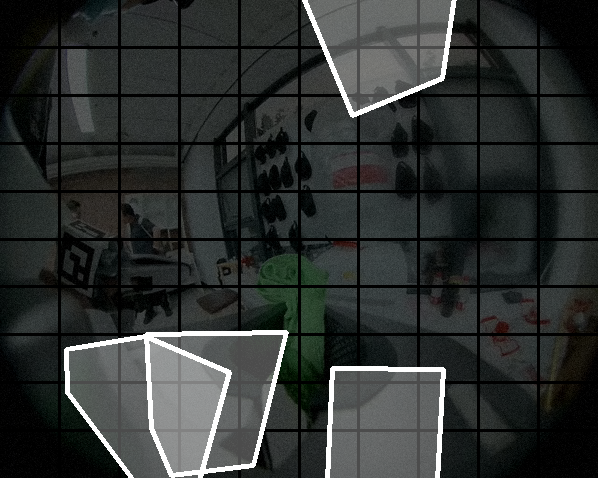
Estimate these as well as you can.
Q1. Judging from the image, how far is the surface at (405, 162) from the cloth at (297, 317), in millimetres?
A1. About 1056 mm.

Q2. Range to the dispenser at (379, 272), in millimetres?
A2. About 335 mm.

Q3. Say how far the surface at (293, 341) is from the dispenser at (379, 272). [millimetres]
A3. About 322 mm.

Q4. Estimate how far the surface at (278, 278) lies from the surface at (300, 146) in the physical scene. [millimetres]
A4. About 1322 mm.

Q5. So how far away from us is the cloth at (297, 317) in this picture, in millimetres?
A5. About 97 mm.

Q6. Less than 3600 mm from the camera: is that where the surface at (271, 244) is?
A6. Yes.

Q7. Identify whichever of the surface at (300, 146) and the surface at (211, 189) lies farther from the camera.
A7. The surface at (211, 189).

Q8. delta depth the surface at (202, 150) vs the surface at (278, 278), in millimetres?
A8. About 1634 mm.

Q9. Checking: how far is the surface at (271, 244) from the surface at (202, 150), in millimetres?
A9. About 1913 mm.

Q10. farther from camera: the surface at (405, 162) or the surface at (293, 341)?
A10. The surface at (405, 162).

